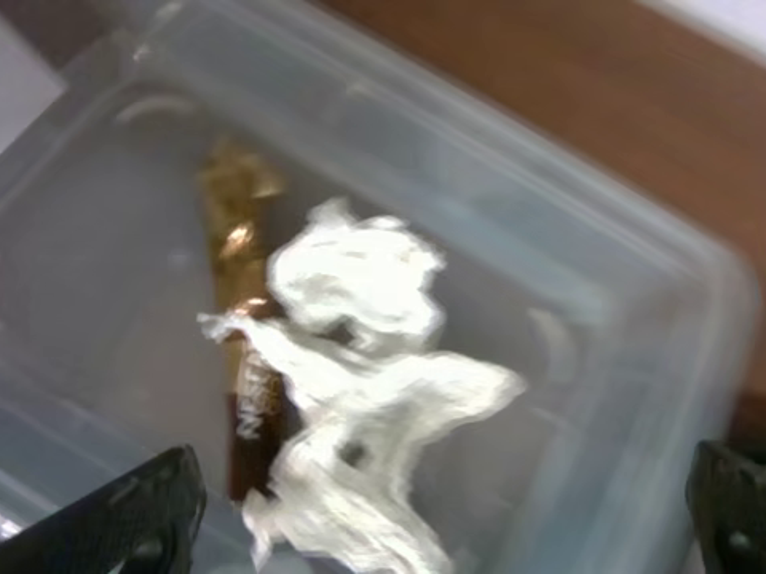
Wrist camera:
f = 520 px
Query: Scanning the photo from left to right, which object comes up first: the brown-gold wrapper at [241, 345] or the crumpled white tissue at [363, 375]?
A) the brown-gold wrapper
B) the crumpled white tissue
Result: A) the brown-gold wrapper
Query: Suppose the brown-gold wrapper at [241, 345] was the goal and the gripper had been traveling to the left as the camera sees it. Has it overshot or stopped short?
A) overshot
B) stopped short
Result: B) stopped short
